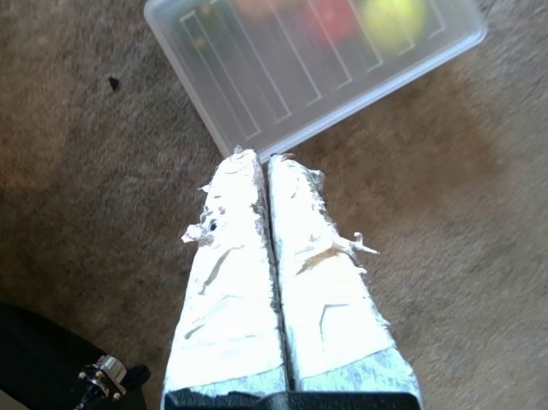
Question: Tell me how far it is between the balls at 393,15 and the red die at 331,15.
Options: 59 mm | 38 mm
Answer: 59 mm

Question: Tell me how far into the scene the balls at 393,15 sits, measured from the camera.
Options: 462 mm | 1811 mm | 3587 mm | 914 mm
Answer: 462 mm

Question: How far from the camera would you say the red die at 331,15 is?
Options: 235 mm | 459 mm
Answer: 459 mm

